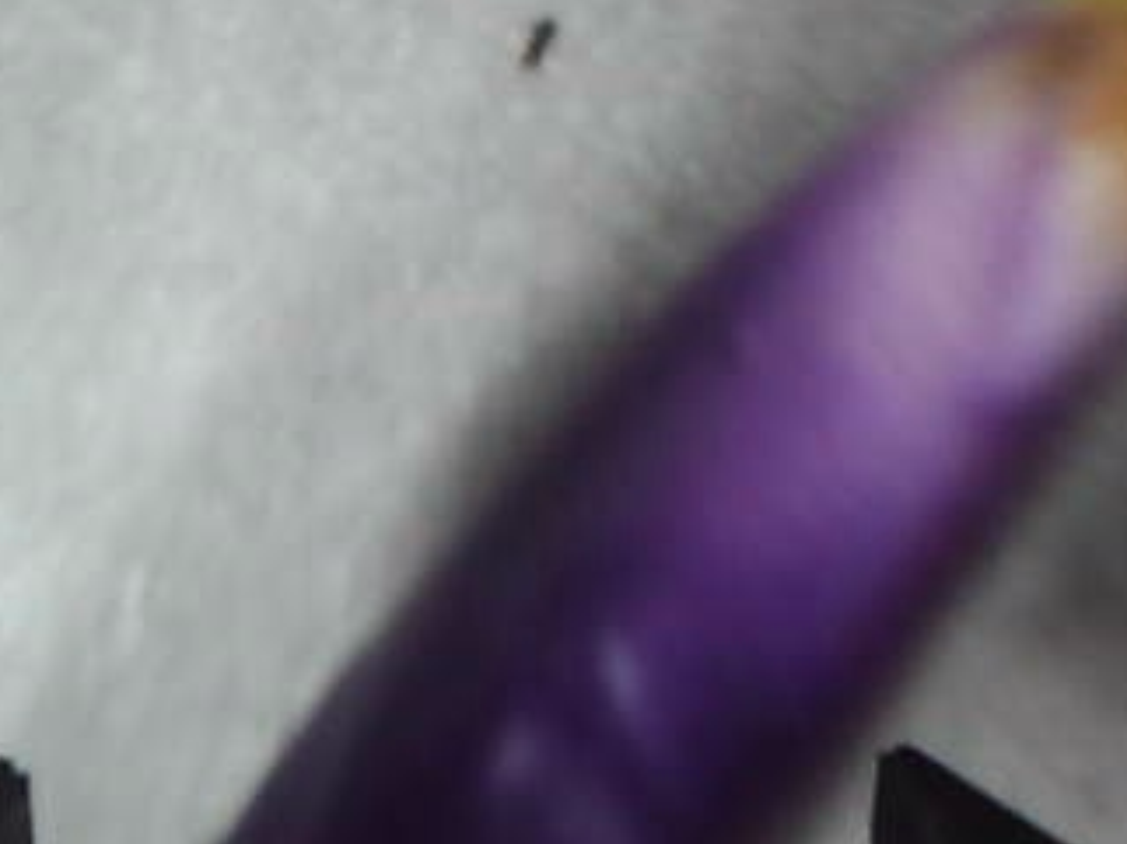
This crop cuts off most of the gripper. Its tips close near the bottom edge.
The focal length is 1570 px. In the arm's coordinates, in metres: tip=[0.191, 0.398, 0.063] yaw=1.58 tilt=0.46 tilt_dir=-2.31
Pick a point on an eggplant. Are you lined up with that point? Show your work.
Eggplant: pixel (705, 642)
Spot straight below the gripper: (484, 787)
Offset right in the image ≈ 0.015 m
Offset up in the image ≈ 0.011 m
Image right, in the arm's axes = (cos(yaw), sin(yaw)) = (cos(1.58), sin(1.58)) = (-0.009, 1.000)
Image up, in the arm's axes = (-sin(yaw), cos(yaw)) = (-1.000, -0.009)
Move = offset right · image right + offset up · image up = 0.015 · (-0.009, 1.000) + 0.011 · (-1.000, -0.009) = (-0.011, 0.015) m
Target = tip + move = (0.191, 0.398) + (-0.011, 0.015) = (0.180, 0.413) m
Length of the move = √((-0.011)² + 0.015²) = 0.019 m
Lined up (within 0.02 m)? 0.019 < 0.02, so yes
